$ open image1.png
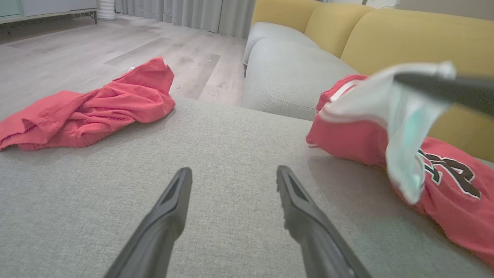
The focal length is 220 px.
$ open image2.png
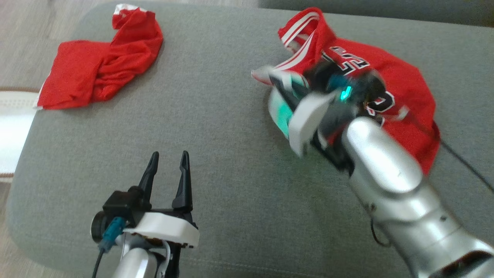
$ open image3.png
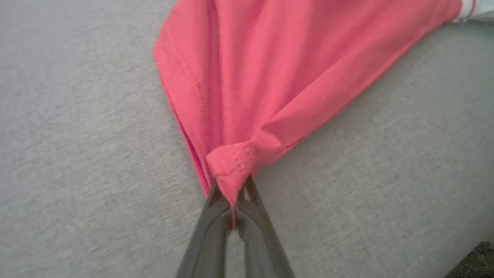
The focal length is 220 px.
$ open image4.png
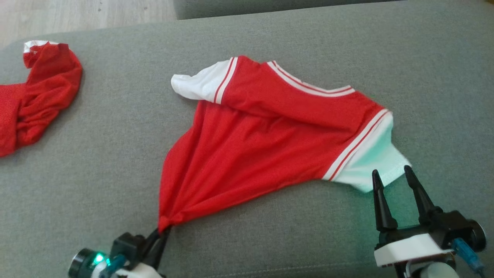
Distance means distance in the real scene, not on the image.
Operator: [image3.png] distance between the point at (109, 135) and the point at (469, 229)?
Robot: Roughly 23 cm.
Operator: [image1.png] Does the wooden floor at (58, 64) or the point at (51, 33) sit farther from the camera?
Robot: The point at (51, 33), by depth.
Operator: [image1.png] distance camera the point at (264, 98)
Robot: The camera is 69 cm from the point at (264, 98).
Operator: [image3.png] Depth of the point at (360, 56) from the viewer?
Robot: Close to 16 cm.
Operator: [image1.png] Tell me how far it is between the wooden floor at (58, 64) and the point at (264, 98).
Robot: Estimated: 146 cm.
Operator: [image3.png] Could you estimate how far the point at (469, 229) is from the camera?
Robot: 13 cm or so.
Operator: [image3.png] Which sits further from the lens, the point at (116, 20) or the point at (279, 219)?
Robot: My answer is the point at (116, 20).
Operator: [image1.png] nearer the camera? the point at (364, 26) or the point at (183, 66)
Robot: The point at (364, 26) sits closer.
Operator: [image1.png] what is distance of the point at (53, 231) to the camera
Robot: It's about 16 cm away.
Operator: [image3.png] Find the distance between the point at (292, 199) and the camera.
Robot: It's roughly 12 cm from the lens.
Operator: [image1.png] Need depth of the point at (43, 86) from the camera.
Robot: Looks like 107 cm.
